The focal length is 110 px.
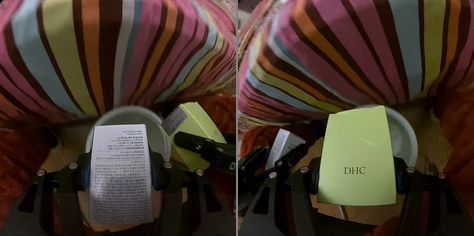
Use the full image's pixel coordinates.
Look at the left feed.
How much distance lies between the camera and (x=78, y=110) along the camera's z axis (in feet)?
0.840

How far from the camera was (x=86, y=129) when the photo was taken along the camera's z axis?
49.3 centimetres

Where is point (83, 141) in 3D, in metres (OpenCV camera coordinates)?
(-0.157, 0.107, 0.483)

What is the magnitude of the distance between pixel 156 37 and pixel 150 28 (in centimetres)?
1.8

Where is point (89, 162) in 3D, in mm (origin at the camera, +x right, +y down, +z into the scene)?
(-22, 36, 82)

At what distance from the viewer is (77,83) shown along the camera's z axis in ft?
0.537

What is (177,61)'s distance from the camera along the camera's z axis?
0.528 ft

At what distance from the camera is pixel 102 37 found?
9.8 cm

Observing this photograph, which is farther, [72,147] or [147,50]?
[72,147]

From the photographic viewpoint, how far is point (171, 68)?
0.595 feet

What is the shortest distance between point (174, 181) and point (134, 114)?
28.4 cm

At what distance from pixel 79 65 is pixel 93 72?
28 mm

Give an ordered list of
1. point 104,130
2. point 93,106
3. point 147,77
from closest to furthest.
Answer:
point 104,130 → point 147,77 → point 93,106

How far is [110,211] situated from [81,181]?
30 millimetres

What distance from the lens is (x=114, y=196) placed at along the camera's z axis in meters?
0.063

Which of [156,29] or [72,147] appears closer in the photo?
[156,29]

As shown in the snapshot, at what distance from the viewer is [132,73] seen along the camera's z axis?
17.6cm
